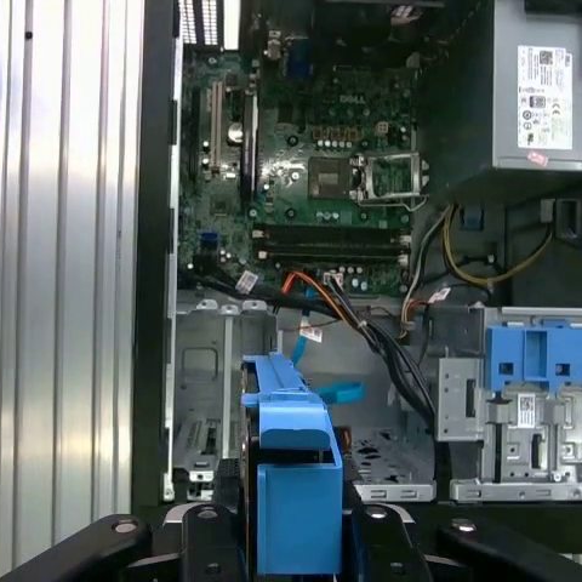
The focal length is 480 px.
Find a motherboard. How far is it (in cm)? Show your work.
Position in the image: (301, 170)
Opposite edges: (298, 269), (304, 47)
Size in pixels = sqrt((304 - 298)^2 + (269 - 47)^2) = 222 px
Real size: about 21.6 cm
Depth = focal length * real size / size in pixels = 480 * 21.6 / 222 = 46.7 cm
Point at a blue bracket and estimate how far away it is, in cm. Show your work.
Position in the image: (298, 494)
Opposite edges: (257, 468), (341, 461)
Size in pixels = sqrt((341 - 257)^2 + (468 - 461)^2) = 84 px
Real size: about 2.1 cm
Depth = focal length * real size / size in pixels = 480 * 2.1 / 84 = 12.0 cm
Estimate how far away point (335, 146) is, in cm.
48.9
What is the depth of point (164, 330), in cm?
32.9
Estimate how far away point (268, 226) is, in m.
0.480
